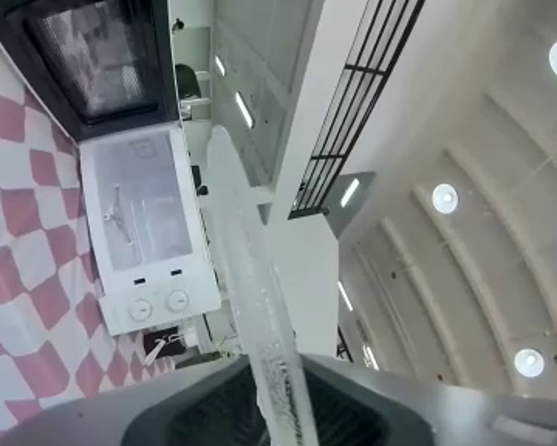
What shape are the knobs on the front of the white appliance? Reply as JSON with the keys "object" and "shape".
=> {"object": "knobs", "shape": "round"}
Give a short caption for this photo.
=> White appliance on a checked cloth
Please estimate how far point [288, 164] lies from the microwave at pixel [138, 226]. [meters] Number only.
=> 3.24
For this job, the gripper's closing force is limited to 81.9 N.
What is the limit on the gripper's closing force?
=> The gripper's closing force is limited to 81.9 N.
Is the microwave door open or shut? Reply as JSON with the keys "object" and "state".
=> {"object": "microwave door", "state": "open"}
